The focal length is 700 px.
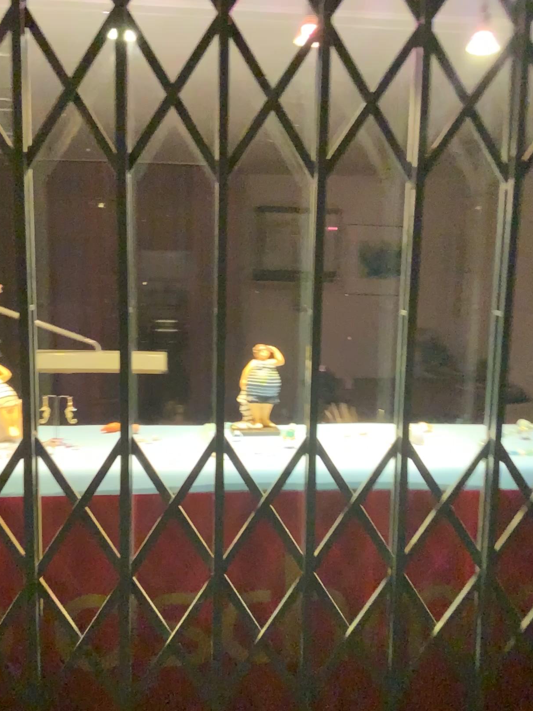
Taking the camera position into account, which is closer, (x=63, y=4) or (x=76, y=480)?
(x=76, y=480)

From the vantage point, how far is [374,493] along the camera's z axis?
1250 mm

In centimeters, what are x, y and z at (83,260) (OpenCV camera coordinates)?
(-109, -56, 413)

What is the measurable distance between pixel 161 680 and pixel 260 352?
66cm

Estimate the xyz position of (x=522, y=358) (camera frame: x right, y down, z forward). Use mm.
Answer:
(1444, 19, 3963)

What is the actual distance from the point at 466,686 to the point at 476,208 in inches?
152

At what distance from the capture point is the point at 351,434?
4.36 ft

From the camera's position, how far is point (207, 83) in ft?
7.93

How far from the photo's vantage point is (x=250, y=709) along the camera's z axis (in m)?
1.25

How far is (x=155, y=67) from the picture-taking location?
103cm

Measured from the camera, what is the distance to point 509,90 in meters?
1.69

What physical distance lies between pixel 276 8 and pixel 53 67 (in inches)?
36.8

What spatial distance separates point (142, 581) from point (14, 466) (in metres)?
0.29

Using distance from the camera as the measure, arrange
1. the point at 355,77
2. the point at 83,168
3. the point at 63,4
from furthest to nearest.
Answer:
the point at 83,168 > the point at 63,4 > the point at 355,77

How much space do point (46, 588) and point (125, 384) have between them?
0.41 metres

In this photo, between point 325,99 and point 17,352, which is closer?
point 17,352

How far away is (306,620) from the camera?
1224 millimetres

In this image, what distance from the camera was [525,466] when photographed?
1277mm

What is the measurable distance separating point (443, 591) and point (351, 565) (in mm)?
184

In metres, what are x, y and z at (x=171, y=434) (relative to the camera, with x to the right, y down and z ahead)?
(-0.18, 0.15, 1.31)

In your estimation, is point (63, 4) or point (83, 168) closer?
point (63, 4)

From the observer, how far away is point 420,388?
4327 millimetres

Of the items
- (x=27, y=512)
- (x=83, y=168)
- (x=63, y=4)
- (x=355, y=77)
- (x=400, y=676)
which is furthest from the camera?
(x=83, y=168)
